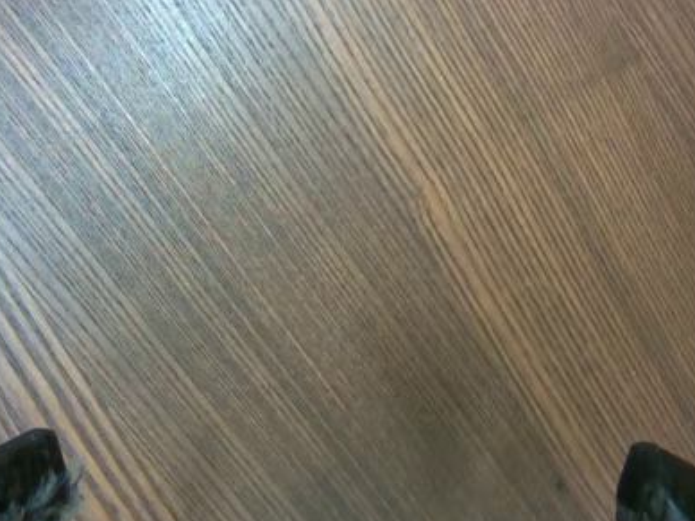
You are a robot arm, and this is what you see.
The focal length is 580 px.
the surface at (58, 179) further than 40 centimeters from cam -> no
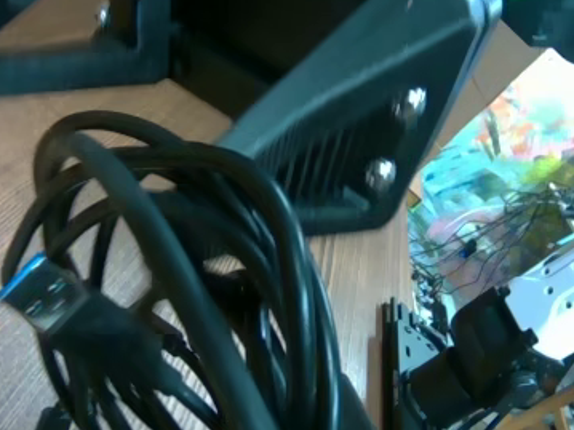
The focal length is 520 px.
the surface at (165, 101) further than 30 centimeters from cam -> yes
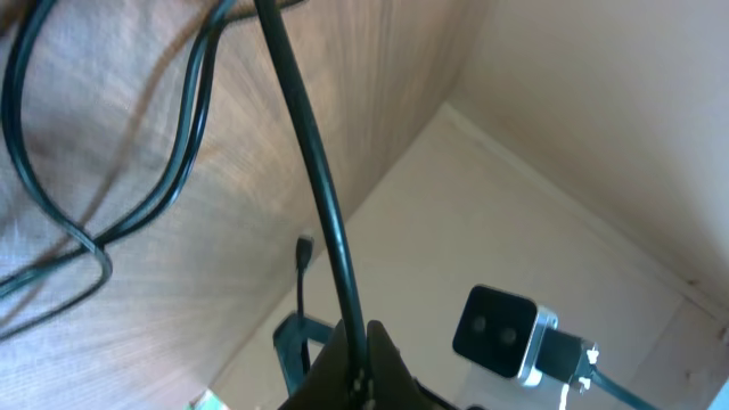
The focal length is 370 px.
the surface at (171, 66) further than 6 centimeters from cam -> yes
